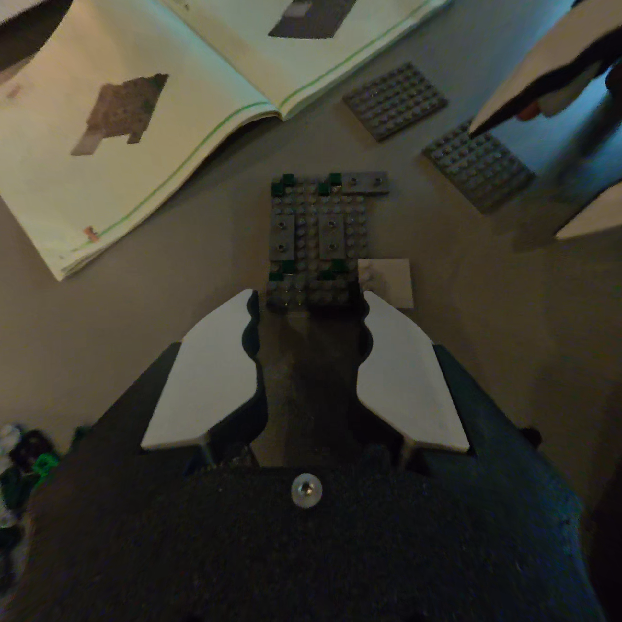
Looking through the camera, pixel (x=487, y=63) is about 208 millimeters away.
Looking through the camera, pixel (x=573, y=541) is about 127 millimeters away.
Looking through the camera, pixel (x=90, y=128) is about 192 millimeters away.
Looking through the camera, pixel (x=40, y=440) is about 148 millimeters away.
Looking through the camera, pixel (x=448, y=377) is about 79 millimeters away.
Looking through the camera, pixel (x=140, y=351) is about 161 millimeters away.
